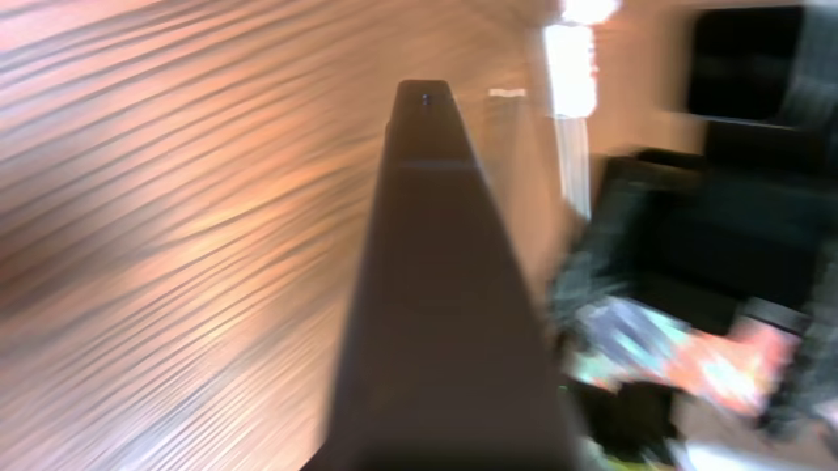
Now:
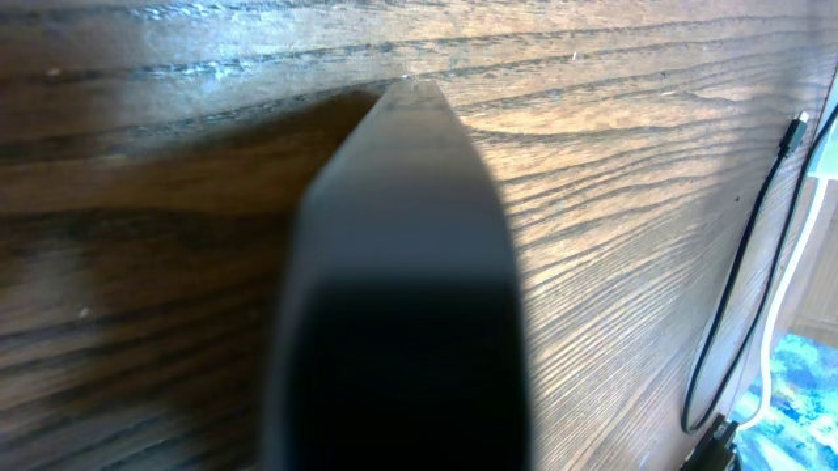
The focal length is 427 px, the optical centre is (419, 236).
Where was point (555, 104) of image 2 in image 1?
[230, 201]
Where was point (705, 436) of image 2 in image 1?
on the gripper
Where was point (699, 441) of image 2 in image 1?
on the gripper
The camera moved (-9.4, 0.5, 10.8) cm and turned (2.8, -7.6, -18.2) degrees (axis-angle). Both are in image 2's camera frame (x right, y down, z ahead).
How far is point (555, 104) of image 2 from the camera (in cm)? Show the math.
Match in image 1: (230, 201)
Lens distortion: small
With the camera's turn undone = (230, 201) rotated by (-2.8, 7.6, 18.2) degrees = (310, 177)
Shift in x = 310 - 555 = -245 px
Pixels from centre = 310 - 419 = -109 px
Depth = (focal length × move right - pixels from centre × move ahead) / shift = (427 × (-9.4) - (-109) × 10.8) / (-245) = (-4013.8 - (-1177.2)) / (-245) = -2836.6 / (-245) = 11.6 cm
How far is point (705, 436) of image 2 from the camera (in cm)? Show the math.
Match in image 1: it moves with the camera, so can't triangulate
Depth ≈ 7.1 cm
